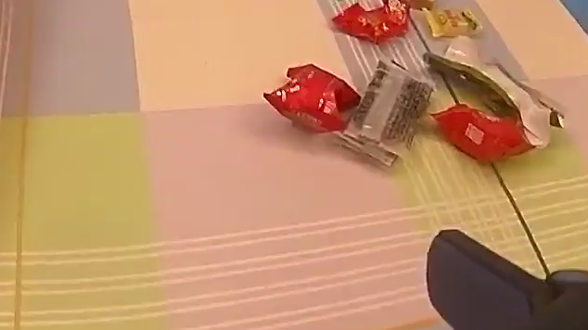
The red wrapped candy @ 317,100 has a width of 41mm.
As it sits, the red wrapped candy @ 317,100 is 31mm tall.
